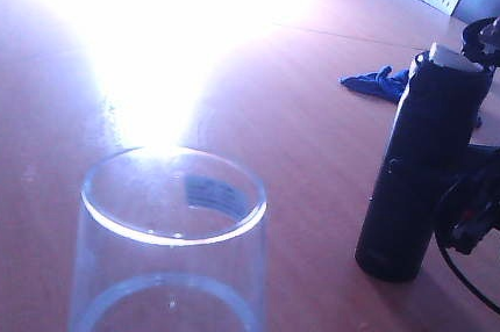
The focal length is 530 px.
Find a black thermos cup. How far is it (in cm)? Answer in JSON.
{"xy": [442, 98], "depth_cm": 38.5}
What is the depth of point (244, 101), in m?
0.780
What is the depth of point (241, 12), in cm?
116.3
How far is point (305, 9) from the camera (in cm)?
126.0
